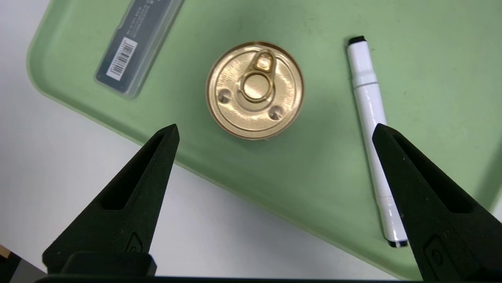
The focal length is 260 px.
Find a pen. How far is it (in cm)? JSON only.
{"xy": [370, 114], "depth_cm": 18.2}
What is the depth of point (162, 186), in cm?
10.2
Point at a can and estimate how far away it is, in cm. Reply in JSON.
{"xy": [255, 89], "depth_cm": 16.9}
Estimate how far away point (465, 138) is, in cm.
18.4
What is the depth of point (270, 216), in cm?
20.2
